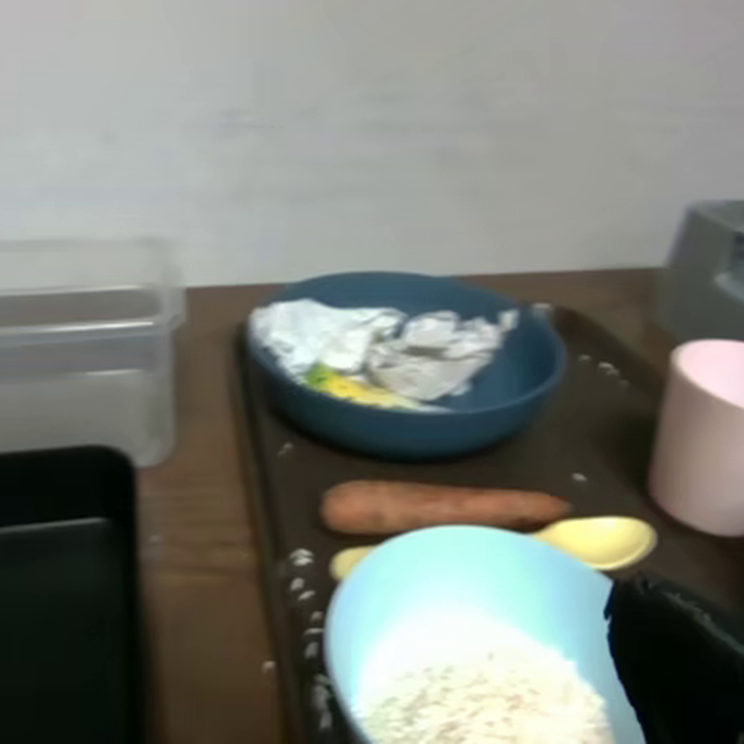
[request] In this wrist-cam shot, is the pale yellow spoon at (x=608, y=540) on the left or the right side of the fingers? Answer in JSON.
[reply] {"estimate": "right"}
[request] What's the left-right separation from the fingertips to the carrot at (x=370, y=507)? (in inches) Answer in JSON. Use signs: + is left.
[reply] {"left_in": -1.6}
[request] Is the light blue bowl at (x=447, y=577) left or right of the robot hand? Answer in JSON.
[reply] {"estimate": "right"}
[request] What forward distance along the approach axis separates the fingertips from the pale yellow spoon at (x=608, y=540)? (in inches) Answer in JSON.
[reply] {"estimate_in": 7.5}
[request] How far forward until the jaws are level with the light blue bowl at (x=447, y=577)? (in inches) Answer in JSON.
[reply] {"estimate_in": 5.6}
[request] Forward gap along the gripper's pointing direction between gripper tips and the carrot at (x=370, y=507)? (in inches) Answer in JSON.
[reply] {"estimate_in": 7.8}
